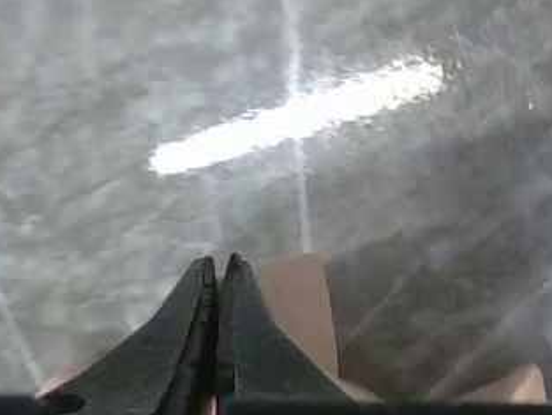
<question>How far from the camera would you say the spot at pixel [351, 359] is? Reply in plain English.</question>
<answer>That's 22.5 cm.</answer>
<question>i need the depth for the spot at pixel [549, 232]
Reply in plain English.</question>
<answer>Close to 18.8 cm.</answer>
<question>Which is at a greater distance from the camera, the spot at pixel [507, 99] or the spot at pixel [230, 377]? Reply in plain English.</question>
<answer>That's the spot at pixel [507, 99].</answer>
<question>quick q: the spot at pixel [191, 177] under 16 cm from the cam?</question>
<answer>No</answer>
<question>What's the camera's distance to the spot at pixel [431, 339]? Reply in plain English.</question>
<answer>It's 21.1 cm away.</answer>
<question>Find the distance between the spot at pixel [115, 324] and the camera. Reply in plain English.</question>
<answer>It's roughly 26.6 cm from the lens.</answer>
